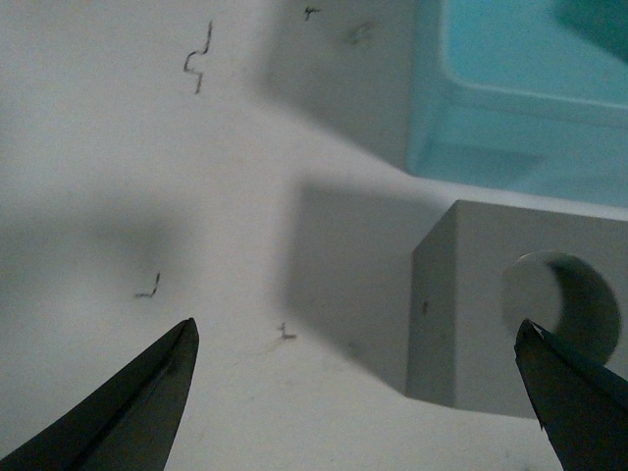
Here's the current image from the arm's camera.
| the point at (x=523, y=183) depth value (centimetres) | 25.1 |
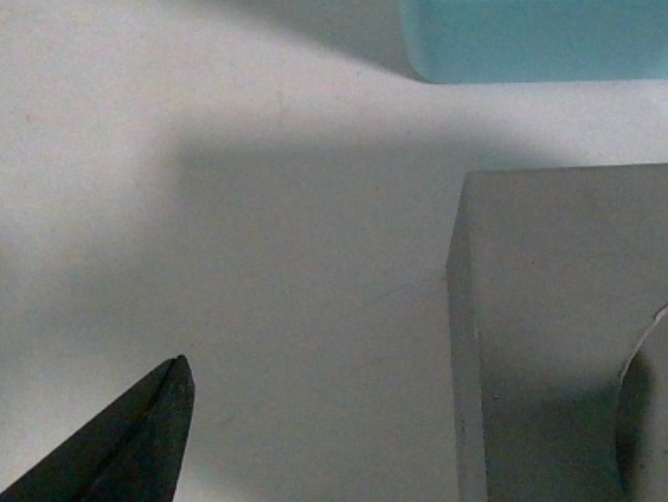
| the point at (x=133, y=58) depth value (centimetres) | 21.0 |
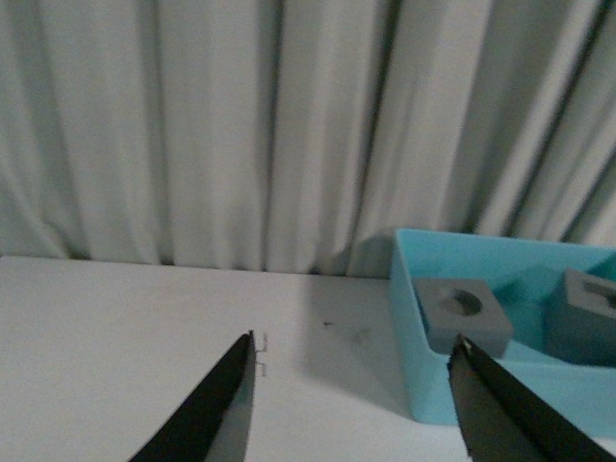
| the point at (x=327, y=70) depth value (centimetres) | 48.7 |
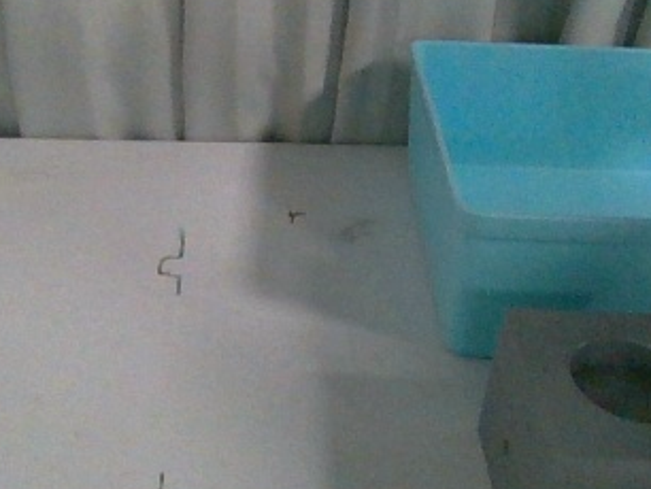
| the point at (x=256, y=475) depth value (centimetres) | 41.7 |
